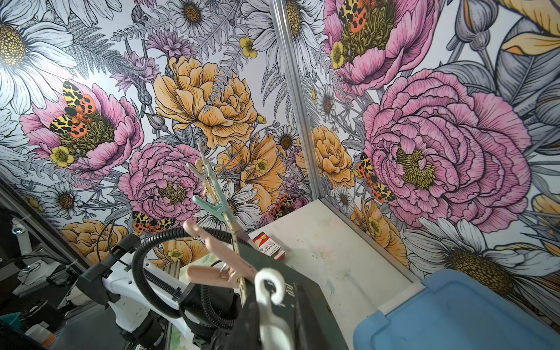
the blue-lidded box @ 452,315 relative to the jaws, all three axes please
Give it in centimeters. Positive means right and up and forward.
(28.2, -22.7, 13.1)
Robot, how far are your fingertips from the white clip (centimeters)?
1.6
